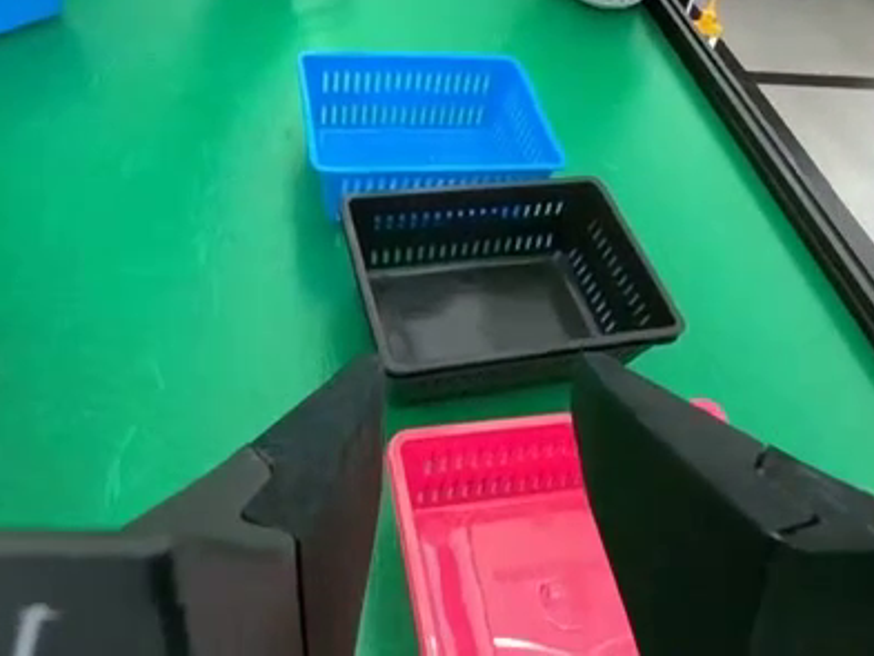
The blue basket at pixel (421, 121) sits 0.406 m from the gripper's fingertips.
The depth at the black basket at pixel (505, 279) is 0.422 m.
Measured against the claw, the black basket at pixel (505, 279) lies right.
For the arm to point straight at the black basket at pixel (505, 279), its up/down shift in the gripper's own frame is 0.101 m down.
